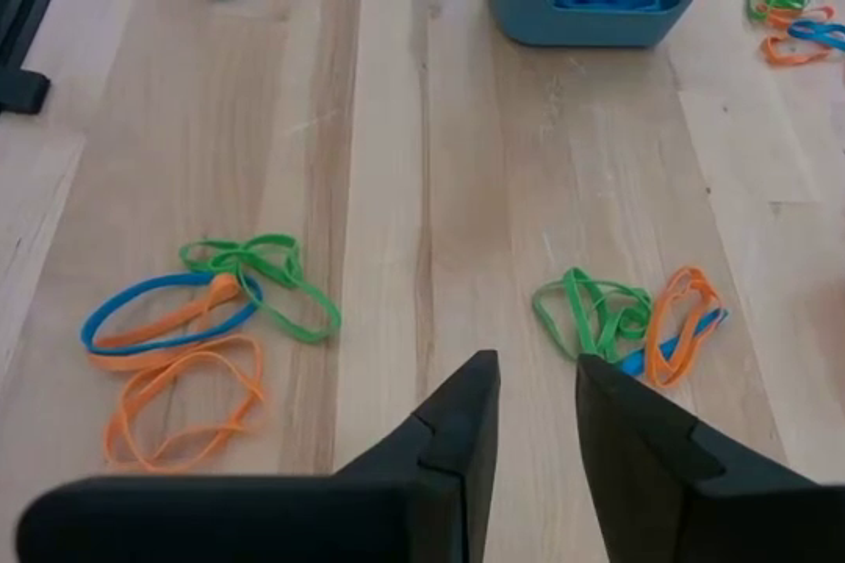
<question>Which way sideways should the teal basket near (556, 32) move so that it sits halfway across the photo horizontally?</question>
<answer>Left.</answer>
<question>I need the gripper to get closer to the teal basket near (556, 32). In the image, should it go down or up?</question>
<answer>Up.</answer>
